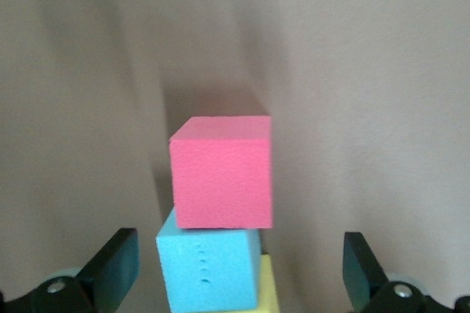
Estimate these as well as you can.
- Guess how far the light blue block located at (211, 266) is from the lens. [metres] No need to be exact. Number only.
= 0.22
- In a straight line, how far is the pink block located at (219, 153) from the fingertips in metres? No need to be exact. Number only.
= 0.06
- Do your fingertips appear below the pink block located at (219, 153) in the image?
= yes
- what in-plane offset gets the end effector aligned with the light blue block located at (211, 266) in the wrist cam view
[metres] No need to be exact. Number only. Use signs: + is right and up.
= [-0.02, -0.04]
